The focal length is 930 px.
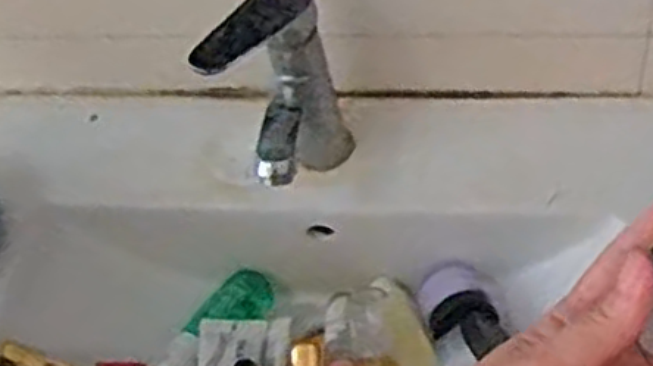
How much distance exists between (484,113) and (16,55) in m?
0.416

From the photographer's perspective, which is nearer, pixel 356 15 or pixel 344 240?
pixel 356 15

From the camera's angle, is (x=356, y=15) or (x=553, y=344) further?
(x=356, y=15)

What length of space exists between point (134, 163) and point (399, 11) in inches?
10.36

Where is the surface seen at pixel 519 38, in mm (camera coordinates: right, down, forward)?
(153, -114, 721)

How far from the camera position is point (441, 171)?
2.550 feet

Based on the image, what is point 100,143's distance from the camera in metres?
0.816

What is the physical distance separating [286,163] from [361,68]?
147 mm

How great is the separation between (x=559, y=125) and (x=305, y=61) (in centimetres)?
23.5

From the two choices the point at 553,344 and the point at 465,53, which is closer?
the point at 553,344

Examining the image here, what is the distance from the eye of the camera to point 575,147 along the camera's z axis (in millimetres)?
763

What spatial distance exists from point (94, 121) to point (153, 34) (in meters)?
0.094

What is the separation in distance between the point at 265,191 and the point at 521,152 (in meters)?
0.218

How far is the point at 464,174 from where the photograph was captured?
0.777 m

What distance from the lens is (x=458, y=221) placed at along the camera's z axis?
0.782 meters

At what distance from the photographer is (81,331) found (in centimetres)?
75.8

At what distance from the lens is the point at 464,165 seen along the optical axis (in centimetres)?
77.7

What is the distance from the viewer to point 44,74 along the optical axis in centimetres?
86.7

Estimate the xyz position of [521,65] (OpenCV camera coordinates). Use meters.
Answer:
(0.159, -0.096, 0.746)

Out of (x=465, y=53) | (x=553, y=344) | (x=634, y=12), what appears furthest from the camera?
(x=465, y=53)

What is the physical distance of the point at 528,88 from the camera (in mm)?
764

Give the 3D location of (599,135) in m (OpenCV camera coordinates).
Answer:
(0.228, -0.039, 0.758)

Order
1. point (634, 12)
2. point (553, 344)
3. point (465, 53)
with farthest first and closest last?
point (465, 53) → point (634, 12) → point (553, 344)
